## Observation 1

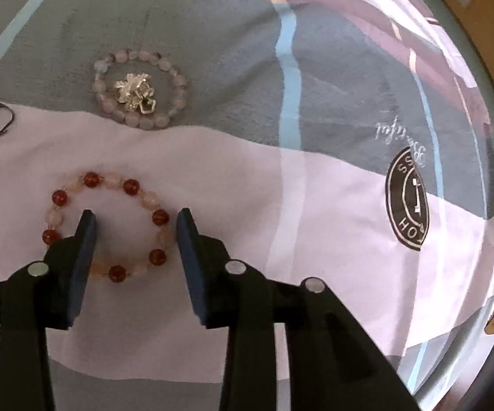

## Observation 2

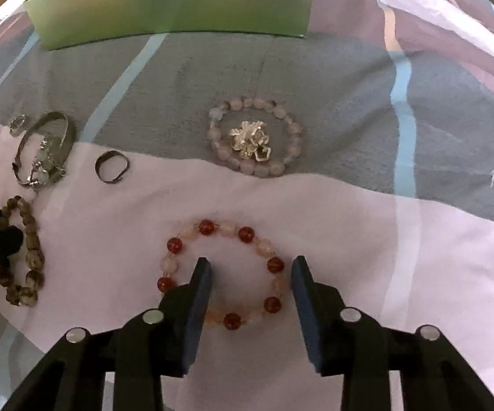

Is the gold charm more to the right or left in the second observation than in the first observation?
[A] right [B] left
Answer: [A]
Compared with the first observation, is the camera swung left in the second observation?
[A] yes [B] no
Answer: [A]
